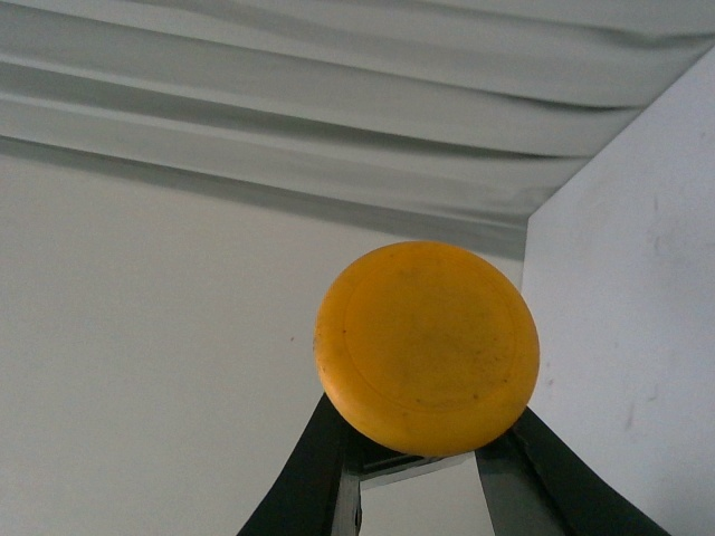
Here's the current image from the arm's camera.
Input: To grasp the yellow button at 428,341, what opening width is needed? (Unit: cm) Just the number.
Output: 4
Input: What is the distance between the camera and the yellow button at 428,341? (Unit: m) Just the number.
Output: 0.07
